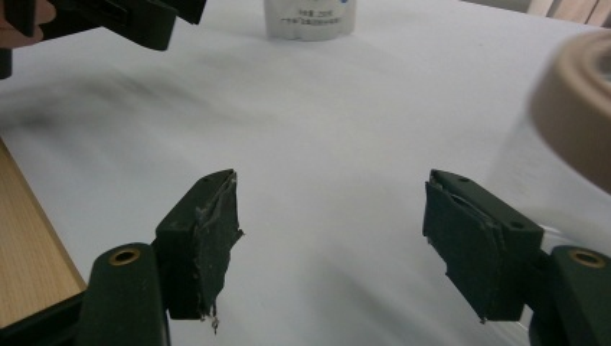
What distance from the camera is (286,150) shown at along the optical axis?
203mm

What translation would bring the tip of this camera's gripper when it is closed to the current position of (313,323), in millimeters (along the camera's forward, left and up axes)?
(15, 5, -55)

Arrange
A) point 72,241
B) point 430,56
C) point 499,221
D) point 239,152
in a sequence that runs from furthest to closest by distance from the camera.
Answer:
1. point 430,56
2. point 239,152
3. point 72,241
4. point 499,221

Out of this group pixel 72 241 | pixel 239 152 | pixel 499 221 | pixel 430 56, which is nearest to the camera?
pixel 499 221

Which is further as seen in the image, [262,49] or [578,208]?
[262,49]

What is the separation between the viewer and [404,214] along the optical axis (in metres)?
0.166

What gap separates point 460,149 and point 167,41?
0.207m

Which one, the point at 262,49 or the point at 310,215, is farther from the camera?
the point at 262,49

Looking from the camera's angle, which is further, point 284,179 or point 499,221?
point 284,179

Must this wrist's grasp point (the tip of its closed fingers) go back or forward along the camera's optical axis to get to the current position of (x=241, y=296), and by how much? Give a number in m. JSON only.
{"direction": "forward", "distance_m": 0.023}

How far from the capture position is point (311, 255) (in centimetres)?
14.9

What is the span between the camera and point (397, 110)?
9.19 inches

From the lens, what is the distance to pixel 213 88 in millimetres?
259

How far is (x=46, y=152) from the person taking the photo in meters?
0.205

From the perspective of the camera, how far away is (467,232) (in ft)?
0.253

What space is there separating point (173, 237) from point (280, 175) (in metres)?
0.122

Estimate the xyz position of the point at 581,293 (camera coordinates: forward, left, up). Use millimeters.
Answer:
(54, -48, -21)

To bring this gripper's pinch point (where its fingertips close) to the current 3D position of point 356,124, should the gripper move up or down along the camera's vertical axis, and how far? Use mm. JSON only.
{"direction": "up", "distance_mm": 40}

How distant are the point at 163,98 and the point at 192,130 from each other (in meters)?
0.054

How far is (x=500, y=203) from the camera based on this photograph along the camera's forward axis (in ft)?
0.251

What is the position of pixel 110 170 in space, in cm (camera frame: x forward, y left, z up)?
(19.2, 12.0, 0.1)

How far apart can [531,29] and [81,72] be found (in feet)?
1.511

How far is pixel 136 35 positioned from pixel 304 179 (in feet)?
0.481

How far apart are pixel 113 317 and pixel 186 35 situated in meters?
0.350

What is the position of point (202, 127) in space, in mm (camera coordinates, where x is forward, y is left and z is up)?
(222, 73, 32)

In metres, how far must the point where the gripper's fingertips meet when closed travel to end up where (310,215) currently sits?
0.056

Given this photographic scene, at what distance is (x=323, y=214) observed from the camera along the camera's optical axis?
0.167 metres
